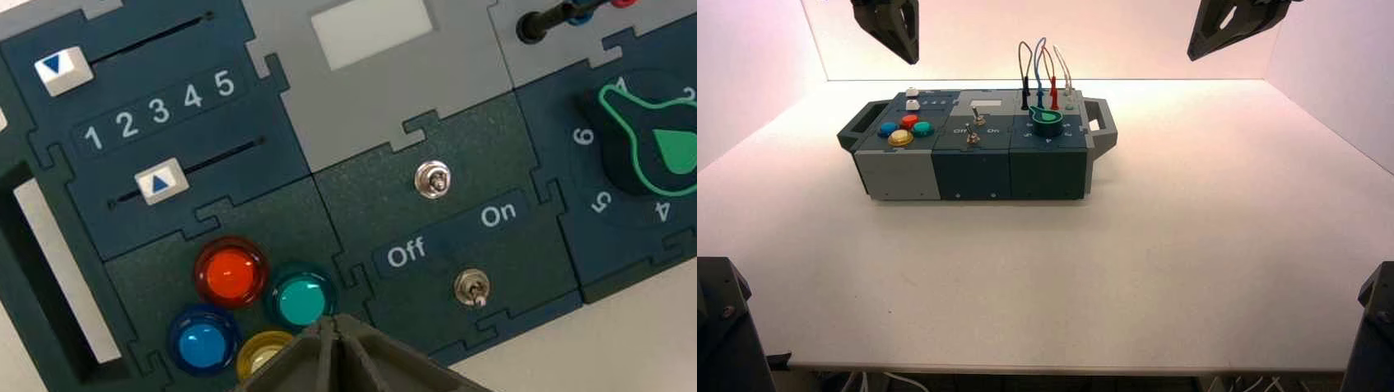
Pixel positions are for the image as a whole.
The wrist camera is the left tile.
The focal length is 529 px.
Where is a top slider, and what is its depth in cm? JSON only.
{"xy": [64, 70], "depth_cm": 20.3}
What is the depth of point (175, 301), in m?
0.234
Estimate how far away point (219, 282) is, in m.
0.225
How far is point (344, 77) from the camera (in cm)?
22.8
